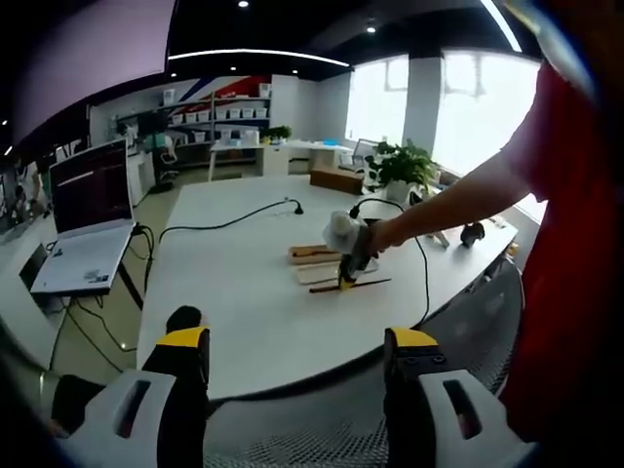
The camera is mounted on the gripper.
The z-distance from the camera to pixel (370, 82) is 3.23 meters.
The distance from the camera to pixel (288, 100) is 4.97 meters.
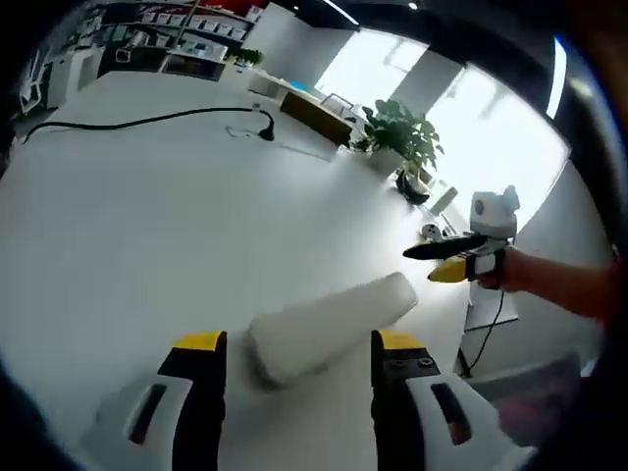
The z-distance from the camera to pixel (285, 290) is 0.20 meters.
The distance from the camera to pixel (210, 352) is 0.08 meters.
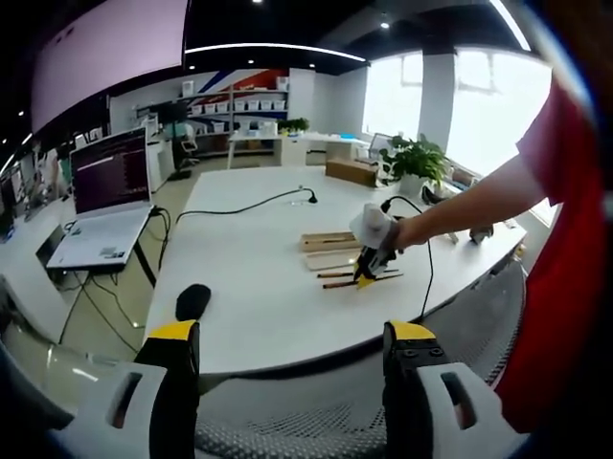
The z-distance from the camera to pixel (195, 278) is 0.44 meters.
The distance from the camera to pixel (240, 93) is 4.50 meters.
